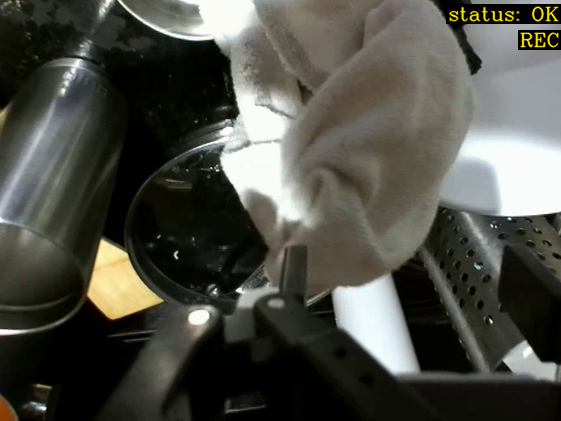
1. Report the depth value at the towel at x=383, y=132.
166 mm
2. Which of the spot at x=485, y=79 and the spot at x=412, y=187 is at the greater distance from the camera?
The spot at x=485, y=79
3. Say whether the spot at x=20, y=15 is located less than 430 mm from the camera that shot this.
Yep
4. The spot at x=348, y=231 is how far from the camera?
169 mm
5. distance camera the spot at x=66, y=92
314 mm
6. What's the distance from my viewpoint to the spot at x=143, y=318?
531 mm
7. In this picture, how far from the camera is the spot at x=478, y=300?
365 mm
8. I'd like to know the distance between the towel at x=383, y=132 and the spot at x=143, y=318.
435 mm
